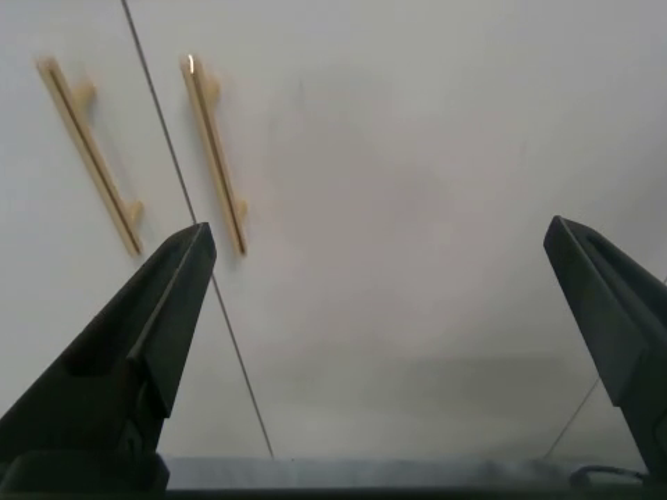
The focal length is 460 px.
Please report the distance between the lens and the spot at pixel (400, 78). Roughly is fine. around 263 mm
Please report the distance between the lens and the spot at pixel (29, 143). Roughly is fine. around 303 mm
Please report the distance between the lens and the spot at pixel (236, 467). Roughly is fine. around 781 mm
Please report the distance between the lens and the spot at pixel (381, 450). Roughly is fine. around 684 mm
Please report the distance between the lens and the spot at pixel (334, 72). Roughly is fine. around 261 mm
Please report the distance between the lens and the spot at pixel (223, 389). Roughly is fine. around 547 mm
